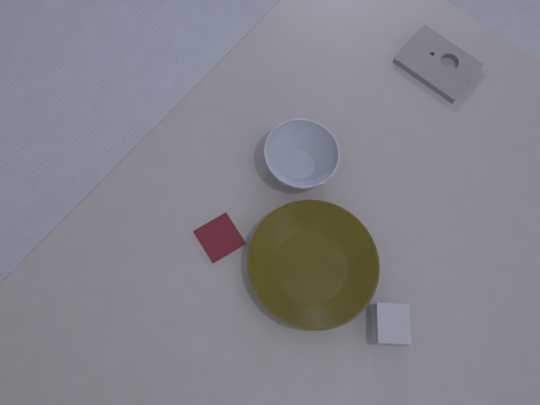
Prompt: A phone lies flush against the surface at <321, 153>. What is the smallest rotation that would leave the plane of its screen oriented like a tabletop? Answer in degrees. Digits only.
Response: 45

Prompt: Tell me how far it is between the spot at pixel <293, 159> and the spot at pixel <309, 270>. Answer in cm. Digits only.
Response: 16.3

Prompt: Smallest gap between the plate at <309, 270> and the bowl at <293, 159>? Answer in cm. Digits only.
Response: 1.5

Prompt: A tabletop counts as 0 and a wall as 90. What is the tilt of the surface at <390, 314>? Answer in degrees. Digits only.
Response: 0

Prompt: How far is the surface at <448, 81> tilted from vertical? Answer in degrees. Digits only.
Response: 90

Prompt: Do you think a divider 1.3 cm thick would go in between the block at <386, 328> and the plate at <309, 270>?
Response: no

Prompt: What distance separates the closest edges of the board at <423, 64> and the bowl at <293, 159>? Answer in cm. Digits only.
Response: 19.1

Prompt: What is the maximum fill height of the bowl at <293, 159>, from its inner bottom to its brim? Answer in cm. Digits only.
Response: 3.9

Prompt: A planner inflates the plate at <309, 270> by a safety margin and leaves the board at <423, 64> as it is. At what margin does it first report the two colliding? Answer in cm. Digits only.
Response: 26.0

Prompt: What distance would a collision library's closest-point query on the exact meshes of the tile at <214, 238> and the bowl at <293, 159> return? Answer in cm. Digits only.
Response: 8.2

